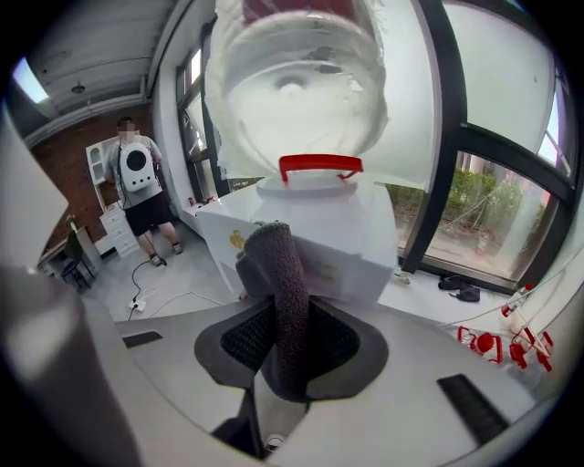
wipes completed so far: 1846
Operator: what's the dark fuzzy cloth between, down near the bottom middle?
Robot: it's between the two fingers of the gripper.
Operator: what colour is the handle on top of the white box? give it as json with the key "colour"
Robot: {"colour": "red"}
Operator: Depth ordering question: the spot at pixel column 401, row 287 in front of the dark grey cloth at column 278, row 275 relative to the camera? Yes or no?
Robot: no
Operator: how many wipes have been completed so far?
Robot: 1846 wipes
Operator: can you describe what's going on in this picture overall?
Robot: a gripper is holding a dark grey fuzzy cloth in front of a white box with a red handle on top, in a bright room with big black-framed windows. a person in shorts stands in the background on the left, holding a white device in front of them. some red and white items are on the right, and greenery is visible outside.
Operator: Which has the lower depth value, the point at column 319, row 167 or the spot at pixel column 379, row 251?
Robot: the spot at pixel column 379, row 251
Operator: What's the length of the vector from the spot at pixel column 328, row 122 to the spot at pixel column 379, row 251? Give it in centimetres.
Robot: 13.8 centimeters
